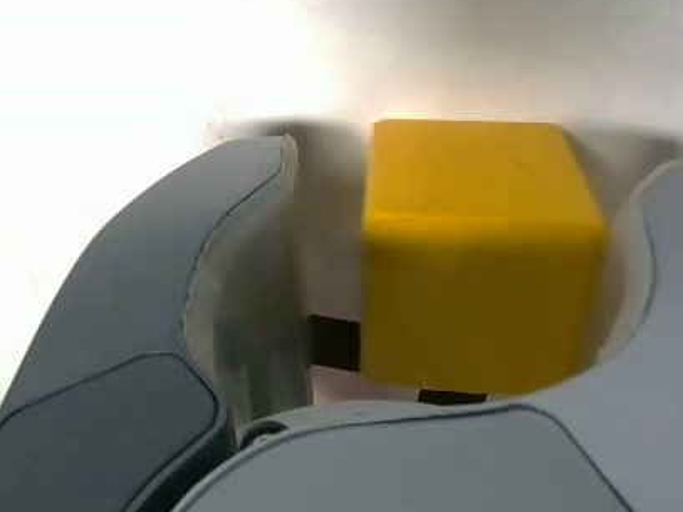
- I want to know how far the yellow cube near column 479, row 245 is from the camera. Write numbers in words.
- one hundred six millimetres
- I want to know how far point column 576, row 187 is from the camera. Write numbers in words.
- one hundred fourteen millimetres
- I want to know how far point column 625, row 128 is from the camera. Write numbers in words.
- one hundred forty millimetres
